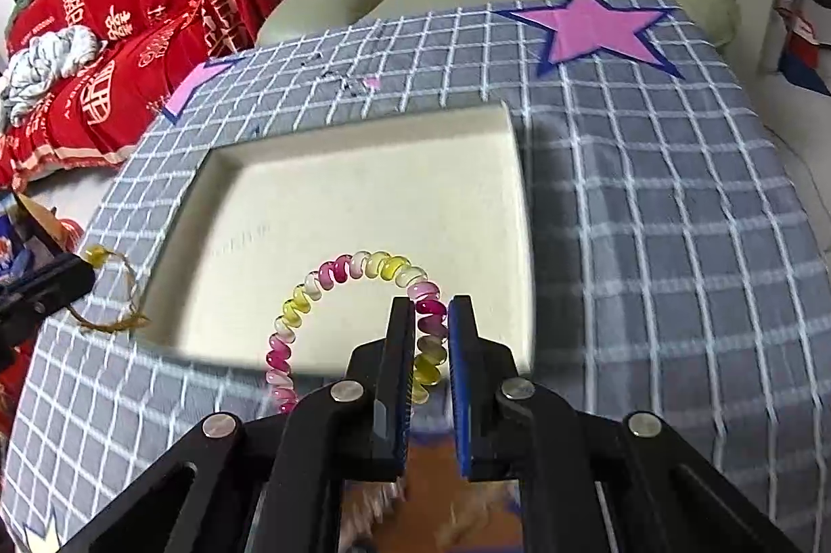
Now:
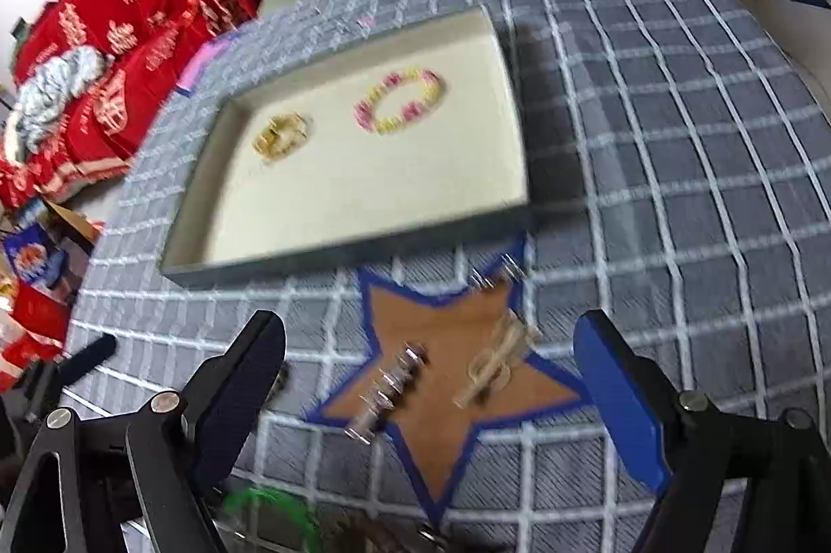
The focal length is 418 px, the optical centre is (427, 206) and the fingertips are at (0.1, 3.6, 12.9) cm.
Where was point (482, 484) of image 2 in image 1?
out of view
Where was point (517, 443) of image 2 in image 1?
out of view
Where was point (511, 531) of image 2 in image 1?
out of view
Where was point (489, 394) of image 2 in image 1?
[466, 534]
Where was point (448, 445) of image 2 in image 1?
out of view
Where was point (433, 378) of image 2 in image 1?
[412, 512]
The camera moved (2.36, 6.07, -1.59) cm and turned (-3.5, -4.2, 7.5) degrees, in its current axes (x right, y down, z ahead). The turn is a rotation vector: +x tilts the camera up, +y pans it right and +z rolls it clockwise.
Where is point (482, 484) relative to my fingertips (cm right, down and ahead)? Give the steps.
Match in image 1: out of view, so can't triangulate
Depth by eye ≈ 16.6 cm
Right of the camera ≈ 2.7 cm
Down from the camera ≈ 13.3 cm
Offset = (right, down, depth) - fingertips = (2.7, 13.3, 16.6) - (0.1, 3.6, 12.9) = (2.6, 9.7, 3.7) cm
Between the fingers? no
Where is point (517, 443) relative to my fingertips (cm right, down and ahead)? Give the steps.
Match in image 1: out of view, so can't triangulate
Depth by eye ≈ 17.2 cm
Right of the camera ≈ 4.3 cm
Down from the camera ≈ 11.3 cm
Offset = (right, down, depth) - fingertips = (4.3, 11.3, 17.2) - (0.1, 3.6, 12.9) = (4.2, 7.7, 4.3) cm
Between the fingers? no
